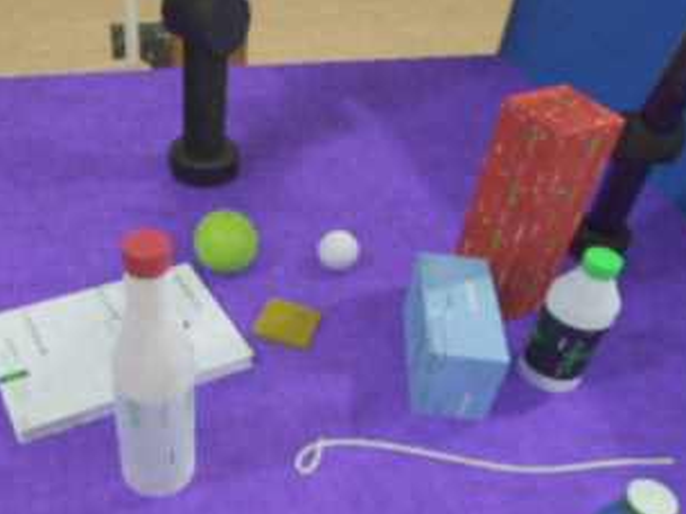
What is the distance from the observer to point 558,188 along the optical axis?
691 millimetres

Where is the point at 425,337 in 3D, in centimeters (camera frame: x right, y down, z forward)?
(7.2, 7.2, 64.9)

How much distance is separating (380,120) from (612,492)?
2.181 ft

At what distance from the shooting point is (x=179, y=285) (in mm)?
742

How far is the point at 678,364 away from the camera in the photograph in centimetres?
77.6

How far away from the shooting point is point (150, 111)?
1.067 metres

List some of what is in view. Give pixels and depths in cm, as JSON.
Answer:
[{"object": "tile", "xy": [287, 325], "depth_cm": 72.8}, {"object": "bottle", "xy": [572, 323], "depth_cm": 66.9}]

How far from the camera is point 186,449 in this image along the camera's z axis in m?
0.539

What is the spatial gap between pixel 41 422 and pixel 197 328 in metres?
0.179

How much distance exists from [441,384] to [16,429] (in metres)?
0.368

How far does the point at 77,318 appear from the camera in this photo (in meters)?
0.680

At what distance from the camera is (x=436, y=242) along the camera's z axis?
894 mm

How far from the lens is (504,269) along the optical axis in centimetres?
73.5

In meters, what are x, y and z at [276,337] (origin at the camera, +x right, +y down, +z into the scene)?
(-0.066, 0.080, 0.713)
